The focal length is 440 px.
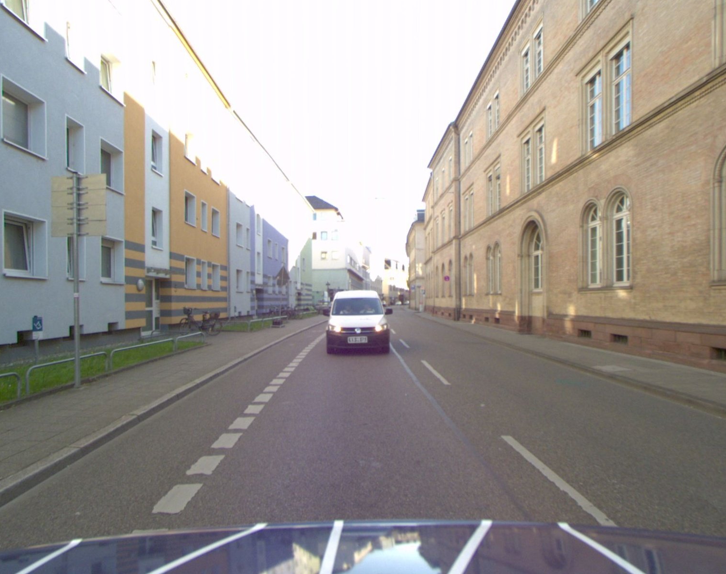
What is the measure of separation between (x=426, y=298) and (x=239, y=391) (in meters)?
46.3

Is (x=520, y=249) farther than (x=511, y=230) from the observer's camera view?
No

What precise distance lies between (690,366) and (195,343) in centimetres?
1397

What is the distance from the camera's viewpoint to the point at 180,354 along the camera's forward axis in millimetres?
11874

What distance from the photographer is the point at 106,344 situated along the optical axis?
40.7ft

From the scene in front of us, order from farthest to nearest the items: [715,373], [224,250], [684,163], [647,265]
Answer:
[224,250] > [647,265] > [684,163] > [715,373]

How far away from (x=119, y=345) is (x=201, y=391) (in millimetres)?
6892

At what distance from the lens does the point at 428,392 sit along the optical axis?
301 inches

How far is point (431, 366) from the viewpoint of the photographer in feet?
34.6

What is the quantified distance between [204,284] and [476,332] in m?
13.2

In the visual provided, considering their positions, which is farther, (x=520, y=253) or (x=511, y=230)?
(x=511, y=230)

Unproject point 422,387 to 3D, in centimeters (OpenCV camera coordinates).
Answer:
(106, 186, 807)

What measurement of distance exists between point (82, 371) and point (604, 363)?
12.1 meters

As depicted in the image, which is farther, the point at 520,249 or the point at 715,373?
the point at 520,249

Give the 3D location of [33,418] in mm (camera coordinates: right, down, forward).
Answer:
(-4487, 1779, 5619)

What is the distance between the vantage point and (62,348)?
10.5m

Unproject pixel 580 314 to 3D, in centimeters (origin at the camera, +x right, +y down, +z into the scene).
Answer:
(694, 91, 1448)

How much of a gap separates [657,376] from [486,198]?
17.5 meters

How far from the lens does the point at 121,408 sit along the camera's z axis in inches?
249

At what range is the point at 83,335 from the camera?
11099mm

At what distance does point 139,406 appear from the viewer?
6.44 metres

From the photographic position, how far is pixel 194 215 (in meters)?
19.1

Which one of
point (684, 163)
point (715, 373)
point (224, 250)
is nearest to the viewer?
point (715, 373)
